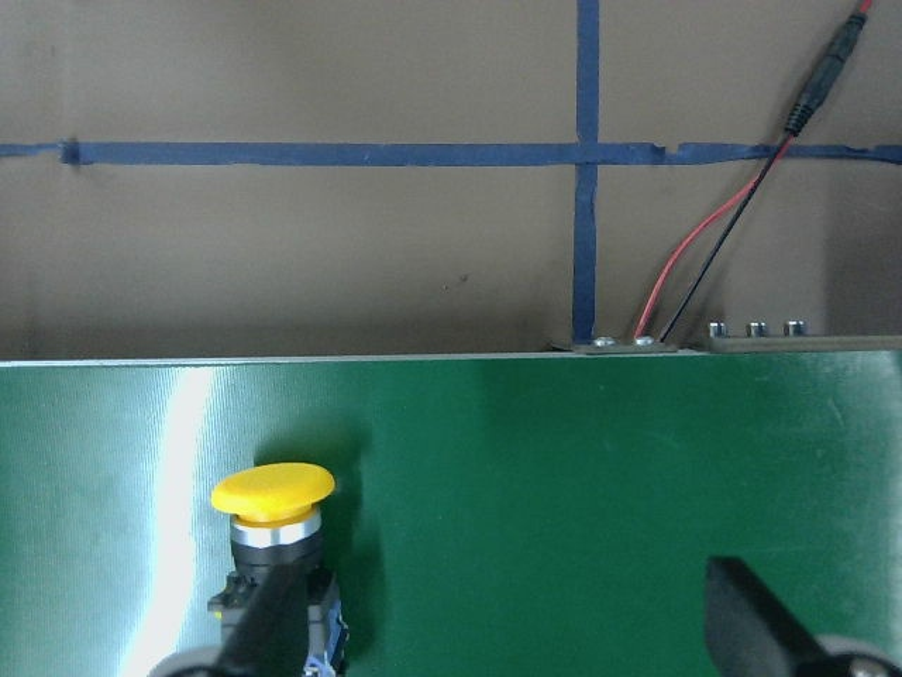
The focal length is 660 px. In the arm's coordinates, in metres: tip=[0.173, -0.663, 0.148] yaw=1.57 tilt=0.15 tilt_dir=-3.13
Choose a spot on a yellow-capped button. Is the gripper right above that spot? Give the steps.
Yellow-capped button: at (279, 492)
Spot straight below the gripper: (488, 508)
Error right in the image ≈ -0.069 m
Error up in the image ≈ 0.010 m
Image right, in the arm's axes = (cos(yaw), sin(yaw)) = (cos(1.57), sin(1.57)) = (0.001, 1.000)
Image up, in the arm's axes = (-sin(yaw), cos(yaw)) = (-1.000, 0.001)
Move = error right · image right + error up · image up = -0.069 · (0.001, 1.000) + 0.010 · (-1.000, 0.001) = (-0.010, -0.069) m
New position = tip + move = (0.173, -0.663) + (-0.010, -0.069) = (0.163, -0.732) m
Length of the move = √((-0.010)² + (-0.069)²) = 0.070 m
Lined up (within 0.02 m)? 0.070 ≥ 0.02, so no
